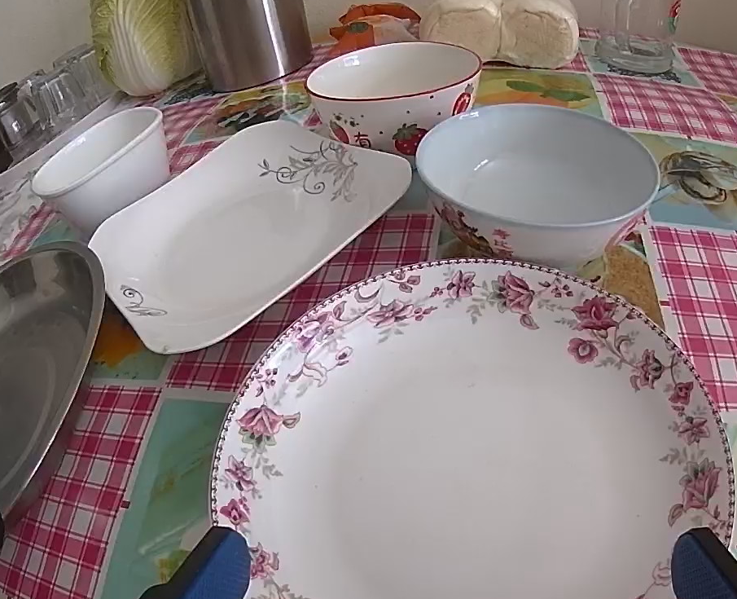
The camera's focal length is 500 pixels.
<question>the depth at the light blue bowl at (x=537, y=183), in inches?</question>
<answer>9.8</answer>
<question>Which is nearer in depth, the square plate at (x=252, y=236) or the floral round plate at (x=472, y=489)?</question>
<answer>floral round plate</answer>
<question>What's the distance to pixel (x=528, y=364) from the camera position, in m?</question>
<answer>0.196</answer>
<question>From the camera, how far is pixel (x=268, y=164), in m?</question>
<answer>0.336</answer>
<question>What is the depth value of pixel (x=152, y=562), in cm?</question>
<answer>17.1</answer>
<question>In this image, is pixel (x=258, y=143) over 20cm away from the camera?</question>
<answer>yes</answer>
